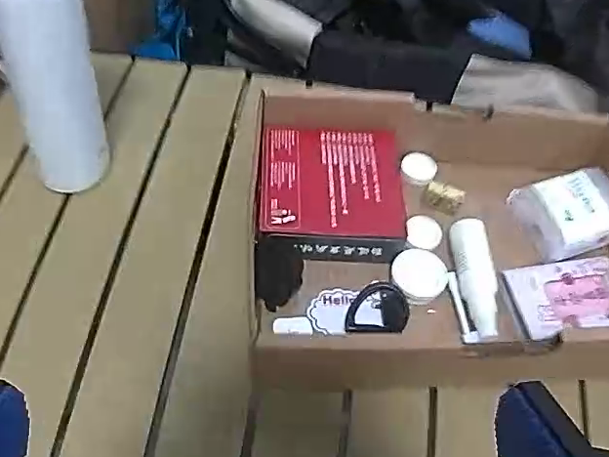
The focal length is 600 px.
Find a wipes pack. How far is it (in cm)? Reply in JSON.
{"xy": [569, 209], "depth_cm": 42.4}
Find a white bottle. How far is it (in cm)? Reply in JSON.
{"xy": [471, 261], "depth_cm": 41.5}
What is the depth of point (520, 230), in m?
0.464
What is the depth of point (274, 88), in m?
0.454
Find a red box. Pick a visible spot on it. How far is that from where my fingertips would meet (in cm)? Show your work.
Where the fingertips would meet: at (254, 375), depth: about 13.1 cm
Red box: at (330, 180), depth: about 43.9 cm
Forward = object depth - fingertip depth = 43.9 - 13.1 = 30.8 cm
Right of the fingertips: about 5.5 cm
Down from the fingertips: about -6.3 cm
Straight-line distance = sqrt(forward^2 + right^2 + down^2) = sqrt(30.8^2 + 5.5^2 + (-6.3)^2) = 31.9 cm
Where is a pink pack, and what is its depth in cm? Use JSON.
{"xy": [574, 297], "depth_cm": 40.2}
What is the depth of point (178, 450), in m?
0.352
